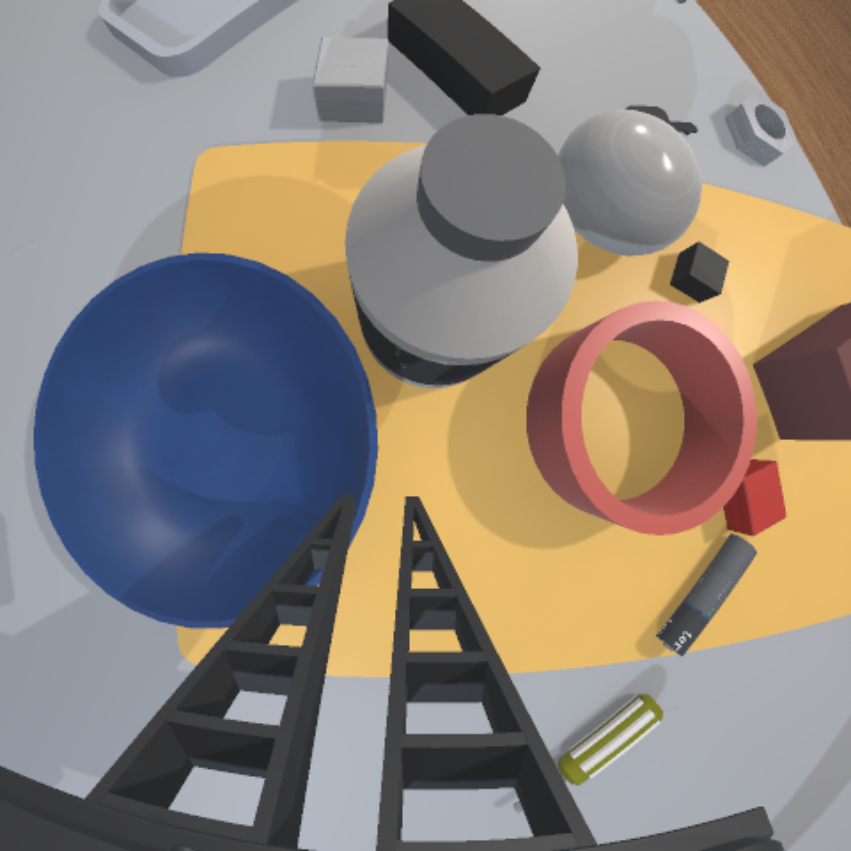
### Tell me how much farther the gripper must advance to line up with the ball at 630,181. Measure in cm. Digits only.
6.6

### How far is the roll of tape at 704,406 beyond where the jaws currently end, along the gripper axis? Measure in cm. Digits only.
7.2

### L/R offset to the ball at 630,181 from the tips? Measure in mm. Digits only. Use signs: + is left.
-91

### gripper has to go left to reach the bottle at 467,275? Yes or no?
No.

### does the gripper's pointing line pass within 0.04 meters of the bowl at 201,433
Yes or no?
No.

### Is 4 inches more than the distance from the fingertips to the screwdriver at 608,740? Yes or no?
No.

